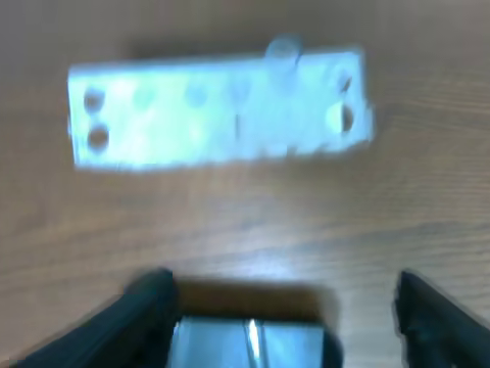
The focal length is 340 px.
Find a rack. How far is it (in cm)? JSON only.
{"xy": [215, 107], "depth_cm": 20.5}
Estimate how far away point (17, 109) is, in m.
0.29
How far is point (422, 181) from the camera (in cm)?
29.7
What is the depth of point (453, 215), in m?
0.30
